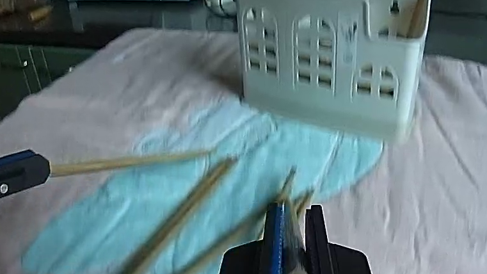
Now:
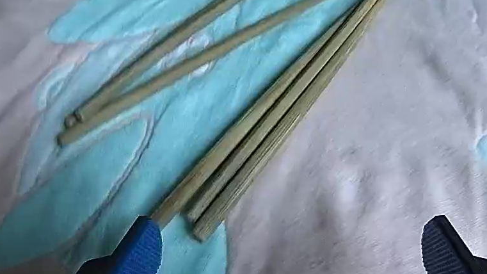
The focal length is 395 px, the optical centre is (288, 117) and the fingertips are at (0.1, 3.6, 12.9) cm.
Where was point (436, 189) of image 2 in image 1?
out of view
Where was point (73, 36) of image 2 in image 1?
[42, 270]
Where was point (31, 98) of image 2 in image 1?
out of view
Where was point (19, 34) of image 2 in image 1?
out of view
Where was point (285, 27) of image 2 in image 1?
[214, 264]
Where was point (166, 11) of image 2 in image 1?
[115, 247]
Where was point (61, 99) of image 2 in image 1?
out of view
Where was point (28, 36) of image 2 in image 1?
[6, 266]
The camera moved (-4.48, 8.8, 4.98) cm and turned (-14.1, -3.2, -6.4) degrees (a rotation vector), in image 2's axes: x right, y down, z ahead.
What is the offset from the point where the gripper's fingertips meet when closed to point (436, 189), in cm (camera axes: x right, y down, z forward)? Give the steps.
Same point in image 1: out of view, so can't triangulate
Depth ≈ 16.1 cm
Right of the camera ≈ 6.4 cm
Down from the camera ≈ 3.1 cm
Offset = (right, down, depth) − fingertips = (6.4, 3.1, 16.1) − (0.1, 3.6, 12.9) = (6.3, -0.5, 3.2) cm
Would closing now pinch that exact spot? no
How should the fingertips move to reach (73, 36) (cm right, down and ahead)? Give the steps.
Same point in image 1: (42, 270)
Lens distortion: too large to triangulate
Depth ≈ 23.1 cm
Right of the camera ≈ -14.3 cm
Down from the camera ≈ -5.4 cm
Offset = (right, down, depth) − fingertips = (-14.3, -5.4, 23.1) − (0.1, 3.6, 12.9) = (-14.4, -9.0, 10.2) cm
Would closing now pinch that exact spot? no
